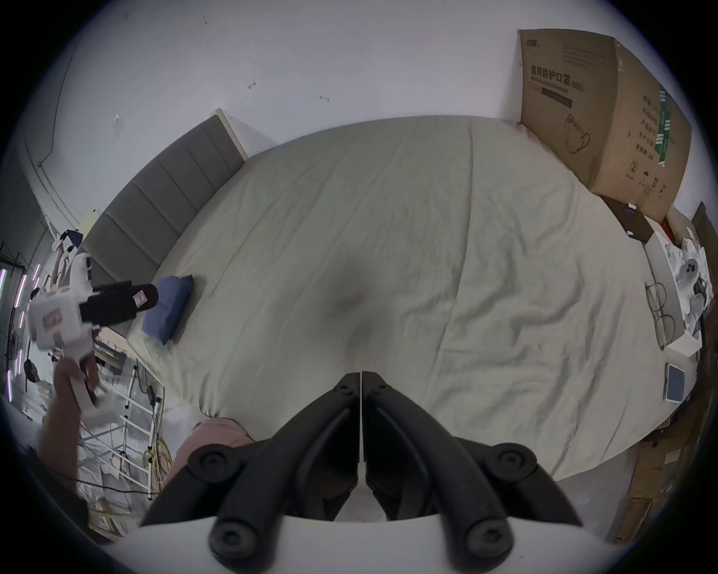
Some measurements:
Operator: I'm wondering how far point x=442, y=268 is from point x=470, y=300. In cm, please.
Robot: 6.4
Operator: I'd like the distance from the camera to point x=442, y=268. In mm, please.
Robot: 299
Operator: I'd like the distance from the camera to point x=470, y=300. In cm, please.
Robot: 26.3
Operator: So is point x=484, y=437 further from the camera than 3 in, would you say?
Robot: yes
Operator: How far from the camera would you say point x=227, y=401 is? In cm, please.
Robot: 26.2
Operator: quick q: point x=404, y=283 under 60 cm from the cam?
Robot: yes
